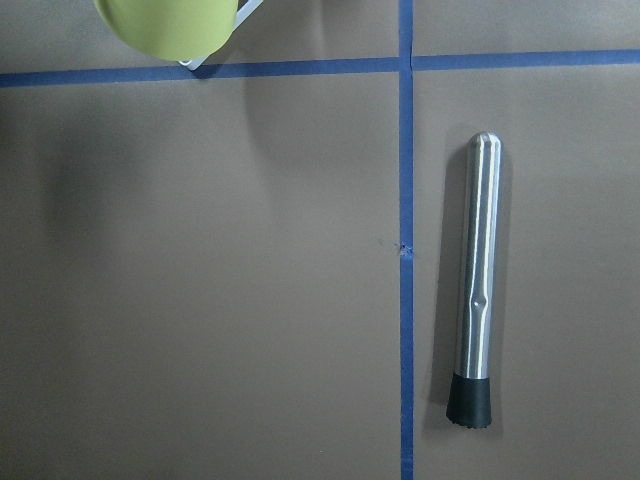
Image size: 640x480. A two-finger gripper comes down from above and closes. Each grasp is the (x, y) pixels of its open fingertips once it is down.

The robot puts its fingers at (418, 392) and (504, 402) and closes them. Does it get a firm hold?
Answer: No

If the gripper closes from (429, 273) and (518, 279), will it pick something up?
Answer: Yes

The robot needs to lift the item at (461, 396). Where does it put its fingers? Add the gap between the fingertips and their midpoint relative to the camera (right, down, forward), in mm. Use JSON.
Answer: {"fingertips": [[442, 277], [504, 281]], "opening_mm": 44, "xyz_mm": [112, 27, 339]}

